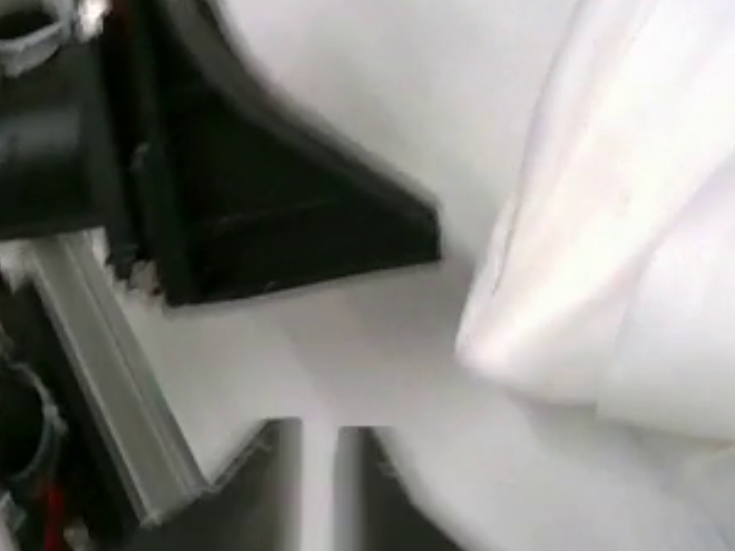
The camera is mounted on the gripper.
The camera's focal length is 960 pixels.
> How far apart, point to point, are the spot at pixel <581, 67> and the spot at pixel <442, 402>? Measure in centimetres.
14.5
> The spot at pixel <581, 67> closer than 20 cm to the lens? Write 1 for yes and 0 for no.
0
> Give me the depth of the spot at pixel <170, 104>. Measure in centimetres.
28.4
> Distance of the spot at pixel <62, 150> from the lens? Measure in centimetres.
29.5
> How far away does the spot at pixel <442, 402> sit from the point where this was shot? Measure in centimetres.
39.6
> Camera distance of the spot at pixel <165, 427>? Measure in centimetres.
50.8
> Find the depth of the spot at pixel <143, 233>. Measure in centimetres.
29.5
